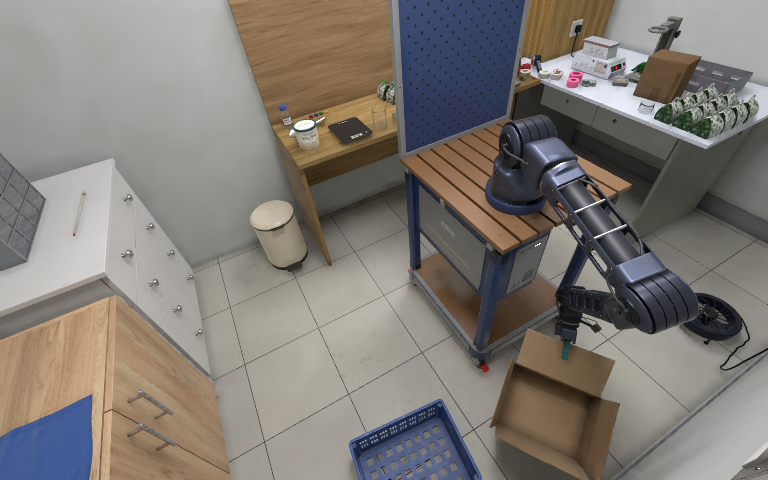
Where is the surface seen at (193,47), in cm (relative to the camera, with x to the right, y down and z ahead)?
(-86.0, -86.9, 157.6)

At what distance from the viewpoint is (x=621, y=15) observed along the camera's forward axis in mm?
2190

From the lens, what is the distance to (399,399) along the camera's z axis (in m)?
1.575

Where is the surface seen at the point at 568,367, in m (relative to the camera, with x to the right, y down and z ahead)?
(0.673, 0.465, 1.273)

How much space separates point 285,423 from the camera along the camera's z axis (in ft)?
5.078

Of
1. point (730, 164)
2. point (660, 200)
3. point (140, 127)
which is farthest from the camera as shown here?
point (730, 164)

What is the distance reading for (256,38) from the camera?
165.4 centimetres

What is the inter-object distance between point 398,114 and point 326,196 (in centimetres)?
124.5

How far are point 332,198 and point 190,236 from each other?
3.032ft

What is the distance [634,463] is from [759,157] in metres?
1.794

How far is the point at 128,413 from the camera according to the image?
35.60 inches

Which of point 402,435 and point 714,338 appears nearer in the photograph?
point 402,435

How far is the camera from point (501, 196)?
1128 millimetres

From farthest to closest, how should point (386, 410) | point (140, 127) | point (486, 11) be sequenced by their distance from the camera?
1. point (140, 127)
2. point (386, 410)
3. point (486, 11)

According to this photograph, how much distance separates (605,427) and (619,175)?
202.4cm

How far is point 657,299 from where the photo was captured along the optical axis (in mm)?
699

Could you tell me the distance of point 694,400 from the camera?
57.60 inches

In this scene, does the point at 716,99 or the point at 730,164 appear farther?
the point at 730,164

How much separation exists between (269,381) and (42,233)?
3.513ft

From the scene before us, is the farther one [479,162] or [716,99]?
[716,99]

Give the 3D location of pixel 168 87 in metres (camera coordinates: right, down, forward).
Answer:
(-1.001, -0.709, 1.622)

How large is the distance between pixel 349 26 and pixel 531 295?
1653 millimetres

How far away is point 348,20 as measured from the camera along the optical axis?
1.797m
